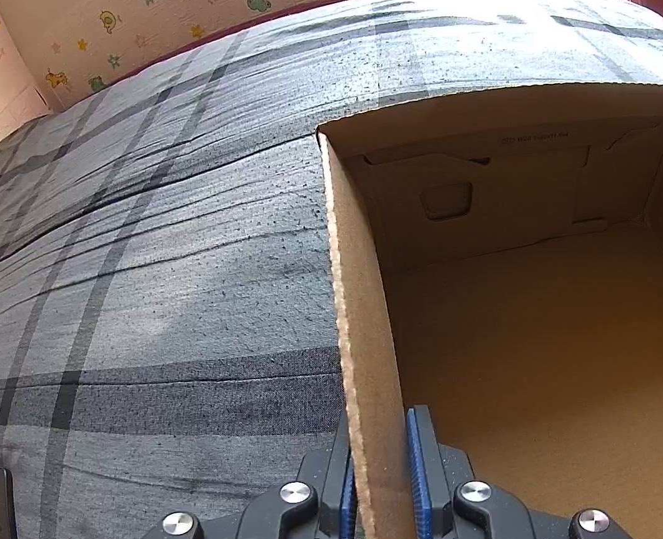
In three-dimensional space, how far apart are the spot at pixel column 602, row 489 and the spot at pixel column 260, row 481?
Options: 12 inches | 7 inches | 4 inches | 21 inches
7 inches
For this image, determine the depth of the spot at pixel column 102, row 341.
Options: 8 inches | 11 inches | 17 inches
11 inches
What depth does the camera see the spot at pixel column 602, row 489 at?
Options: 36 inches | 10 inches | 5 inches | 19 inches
5 inches
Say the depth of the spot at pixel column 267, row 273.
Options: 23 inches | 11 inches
11 inches
